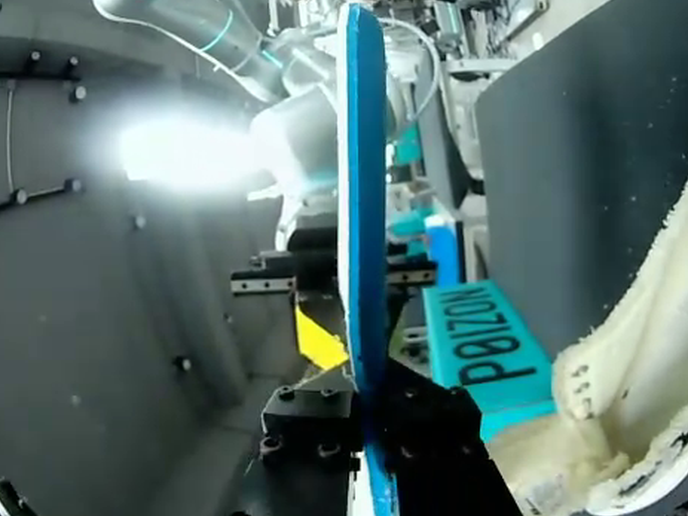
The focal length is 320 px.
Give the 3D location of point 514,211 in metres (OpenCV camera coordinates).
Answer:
(0.268, -0.072, 0.440)

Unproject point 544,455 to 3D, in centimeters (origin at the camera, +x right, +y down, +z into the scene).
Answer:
(11.4, 11.8, 12.9)

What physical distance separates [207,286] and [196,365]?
89.0 centimetres

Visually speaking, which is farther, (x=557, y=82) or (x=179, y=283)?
(x=179, y=283)

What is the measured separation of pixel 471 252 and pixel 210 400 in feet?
10.418

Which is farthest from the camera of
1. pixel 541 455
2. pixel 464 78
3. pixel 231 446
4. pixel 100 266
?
pixel 231 446

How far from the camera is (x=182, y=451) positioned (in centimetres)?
241.2

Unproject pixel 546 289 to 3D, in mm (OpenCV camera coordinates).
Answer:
(262, 43, 348)

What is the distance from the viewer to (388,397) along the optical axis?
0.086 m

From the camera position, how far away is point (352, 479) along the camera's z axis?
0.063 metres

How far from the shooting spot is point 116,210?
2.112 m

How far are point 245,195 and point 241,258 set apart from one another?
35.11 inches

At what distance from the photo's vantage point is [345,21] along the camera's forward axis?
0.060 meters

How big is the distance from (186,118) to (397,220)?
2.484 meters

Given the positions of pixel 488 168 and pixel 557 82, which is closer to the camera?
pixel 557 82

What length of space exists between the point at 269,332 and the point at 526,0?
4.890m

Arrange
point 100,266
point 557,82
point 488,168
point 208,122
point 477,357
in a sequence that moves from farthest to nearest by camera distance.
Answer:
point 208,122 → point 100,266 → point 488,168 → point 477,357 → point 557,82

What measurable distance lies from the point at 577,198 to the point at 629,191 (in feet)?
0.288

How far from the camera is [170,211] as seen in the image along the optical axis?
278.3cm

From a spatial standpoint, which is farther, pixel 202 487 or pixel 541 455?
pixel 202 487

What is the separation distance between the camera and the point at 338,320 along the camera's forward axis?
0.128m

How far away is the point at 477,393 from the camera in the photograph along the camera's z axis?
33.0cm

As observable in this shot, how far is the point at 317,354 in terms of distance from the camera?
0.130 m
